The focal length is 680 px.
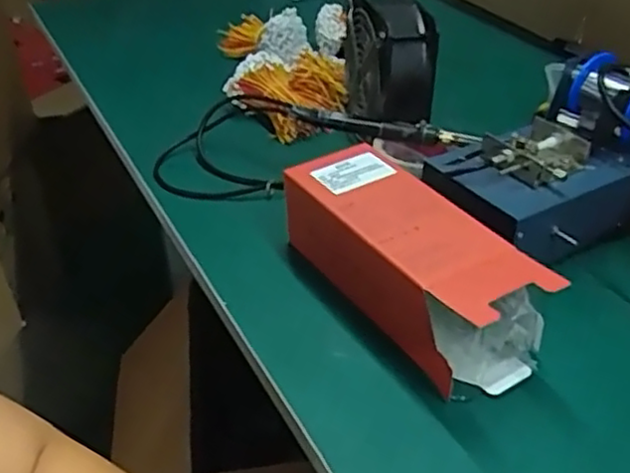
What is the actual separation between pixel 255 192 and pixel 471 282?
29.2 centimetres

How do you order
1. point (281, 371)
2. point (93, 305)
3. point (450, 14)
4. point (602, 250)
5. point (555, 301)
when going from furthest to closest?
point (93, 305)
point (450, 14)
point (602, 250)
point (555, 301)
point (281, 371)

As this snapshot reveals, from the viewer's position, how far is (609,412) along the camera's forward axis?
450mm

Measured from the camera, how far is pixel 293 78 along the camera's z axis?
2.677ft

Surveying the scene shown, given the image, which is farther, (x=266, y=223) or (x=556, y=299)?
(x=266, y=223)

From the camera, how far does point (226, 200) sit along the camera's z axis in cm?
66.9

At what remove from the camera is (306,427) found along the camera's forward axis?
0.440 meters

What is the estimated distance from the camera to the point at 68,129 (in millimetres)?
1483

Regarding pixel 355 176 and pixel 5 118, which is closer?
pixel 355 176

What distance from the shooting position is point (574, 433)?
43.9cm

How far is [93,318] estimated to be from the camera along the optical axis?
1.546 meters

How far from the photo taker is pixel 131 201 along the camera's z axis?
1.543 m

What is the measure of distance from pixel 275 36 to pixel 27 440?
67.2 centimetres

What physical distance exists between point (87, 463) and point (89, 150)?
1.250 metres

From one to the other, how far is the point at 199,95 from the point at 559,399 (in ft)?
1.988

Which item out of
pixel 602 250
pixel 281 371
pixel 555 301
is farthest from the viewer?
pixel 602 250

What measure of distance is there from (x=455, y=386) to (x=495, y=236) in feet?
0.361

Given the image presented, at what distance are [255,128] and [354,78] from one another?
0.411ft

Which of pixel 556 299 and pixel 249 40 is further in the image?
pixel 249 40

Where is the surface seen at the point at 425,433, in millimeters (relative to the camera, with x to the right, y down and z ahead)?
(72, 129, 438)

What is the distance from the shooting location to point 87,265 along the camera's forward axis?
1556 mm

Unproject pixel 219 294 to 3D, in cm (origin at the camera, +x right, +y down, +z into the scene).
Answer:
(-7.7, 4.7, 55.1)

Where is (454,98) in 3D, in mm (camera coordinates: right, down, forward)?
(215, -211, 1045)
